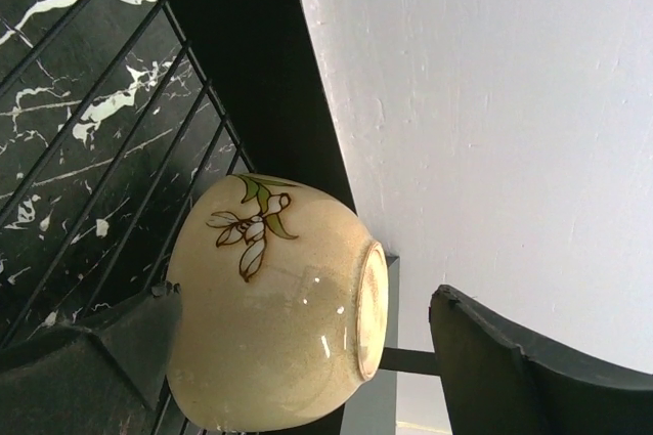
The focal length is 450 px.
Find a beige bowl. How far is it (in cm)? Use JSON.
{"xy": [277, 268], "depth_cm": 14.6}
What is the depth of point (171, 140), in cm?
19.7
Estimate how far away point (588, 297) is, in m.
0.50
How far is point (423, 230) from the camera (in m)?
0.51
